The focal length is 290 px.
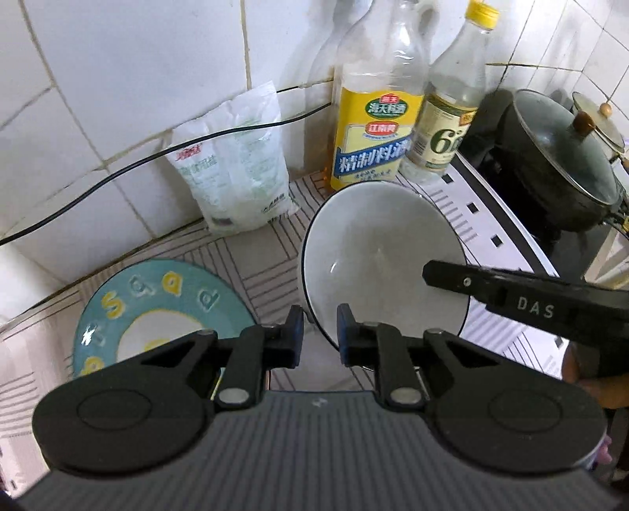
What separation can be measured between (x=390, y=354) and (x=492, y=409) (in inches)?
1.39

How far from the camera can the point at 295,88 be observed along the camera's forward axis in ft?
0.874

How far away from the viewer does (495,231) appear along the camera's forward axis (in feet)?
1.171

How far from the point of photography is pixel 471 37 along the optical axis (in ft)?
0.700

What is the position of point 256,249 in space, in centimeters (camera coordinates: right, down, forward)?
(-7.1, -0.4, 31.1)

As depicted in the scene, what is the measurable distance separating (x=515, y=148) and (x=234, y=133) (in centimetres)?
39.9

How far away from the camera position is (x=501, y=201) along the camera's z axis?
1.268 ft

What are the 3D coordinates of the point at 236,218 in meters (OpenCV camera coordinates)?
(-0.088, -0.034, 0.290)

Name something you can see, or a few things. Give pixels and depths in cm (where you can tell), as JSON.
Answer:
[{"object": "lidded pot", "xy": [558, 157], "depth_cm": 33.2}, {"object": "white bowl", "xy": [377, 244]}, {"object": "striped mat", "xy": [260, 252], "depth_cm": 30.9}, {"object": "teal plate", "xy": [130, 311], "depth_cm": 24.5}, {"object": "salt bag", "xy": [236, 173], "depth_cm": 25.0}]

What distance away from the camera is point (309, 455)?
0.146 ft

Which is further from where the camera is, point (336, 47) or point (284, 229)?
point (284, 229)

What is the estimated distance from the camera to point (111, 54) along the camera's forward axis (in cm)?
14.2

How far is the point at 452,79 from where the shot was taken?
253 millimetres

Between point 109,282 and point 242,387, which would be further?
point 109,282

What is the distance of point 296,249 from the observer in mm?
314

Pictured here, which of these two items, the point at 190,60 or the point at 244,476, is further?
the point at 190,60

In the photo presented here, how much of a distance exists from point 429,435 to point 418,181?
0.368m

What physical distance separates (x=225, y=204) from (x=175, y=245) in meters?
0.091
